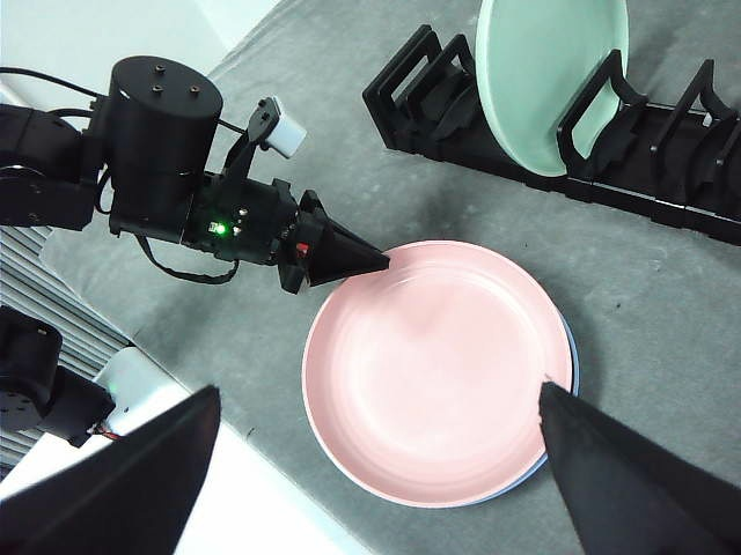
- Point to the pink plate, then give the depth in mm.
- (441, 369), 428 millimetres
